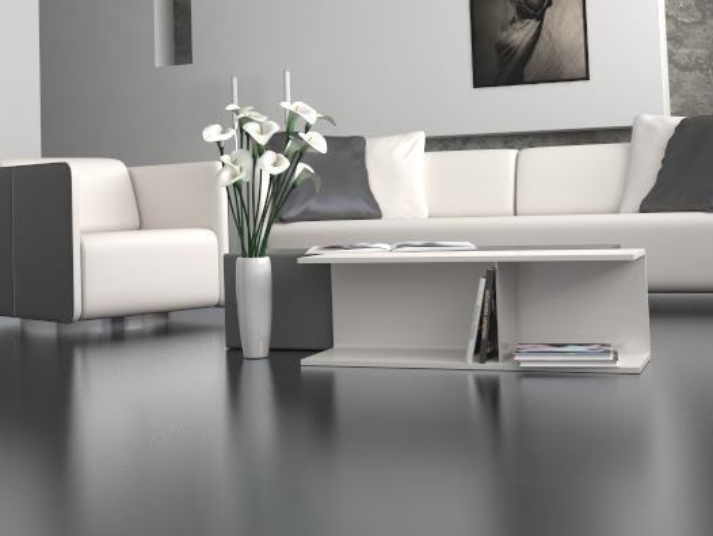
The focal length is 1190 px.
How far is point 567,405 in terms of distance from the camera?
9.29ft

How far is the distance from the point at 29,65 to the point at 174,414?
4886 mm

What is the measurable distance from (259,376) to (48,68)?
243 inches

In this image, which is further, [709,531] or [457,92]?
[457,92]

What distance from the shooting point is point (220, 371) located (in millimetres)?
3514

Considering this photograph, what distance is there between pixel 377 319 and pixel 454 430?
126 centimetres

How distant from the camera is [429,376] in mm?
3314

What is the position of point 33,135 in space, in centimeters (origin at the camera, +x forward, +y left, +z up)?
(723, 199, 81)

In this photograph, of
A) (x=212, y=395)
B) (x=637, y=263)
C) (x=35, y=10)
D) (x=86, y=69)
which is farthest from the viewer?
(x=86, y=69)

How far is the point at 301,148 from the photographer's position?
3562mm

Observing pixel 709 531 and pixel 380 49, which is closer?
pixel 709 531

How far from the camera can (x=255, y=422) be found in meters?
2.70

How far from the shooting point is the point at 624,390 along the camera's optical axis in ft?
9.90

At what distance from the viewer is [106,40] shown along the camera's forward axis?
8705 mm

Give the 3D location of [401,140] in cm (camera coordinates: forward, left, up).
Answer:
(600, -23, 64)

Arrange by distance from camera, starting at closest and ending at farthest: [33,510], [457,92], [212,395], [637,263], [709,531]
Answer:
[709,531] < [33,510] < [212,395] < [637,263] < [457,92]

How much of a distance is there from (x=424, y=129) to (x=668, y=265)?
3.09m

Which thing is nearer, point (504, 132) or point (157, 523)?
point (157, 523)

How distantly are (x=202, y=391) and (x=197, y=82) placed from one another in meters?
5.60

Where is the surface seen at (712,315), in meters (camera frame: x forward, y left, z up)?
(4.66, -1.34, -0.17)

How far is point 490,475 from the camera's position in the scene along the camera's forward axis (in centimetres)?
216

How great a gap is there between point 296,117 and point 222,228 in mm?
1369

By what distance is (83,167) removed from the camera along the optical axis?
5.22 m
